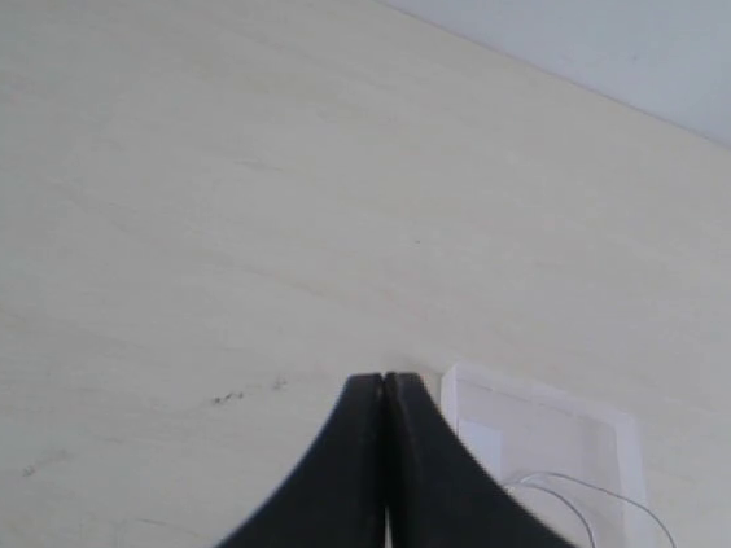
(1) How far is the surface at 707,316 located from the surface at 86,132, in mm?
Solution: Best guess: 428mm.
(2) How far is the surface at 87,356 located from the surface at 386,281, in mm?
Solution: Best guess: 164mm.
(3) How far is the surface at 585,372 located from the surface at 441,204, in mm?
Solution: Best guess: 140mm.
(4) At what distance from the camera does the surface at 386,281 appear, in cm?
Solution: I'd say 37.5cm.
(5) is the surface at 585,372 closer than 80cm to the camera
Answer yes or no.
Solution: yes
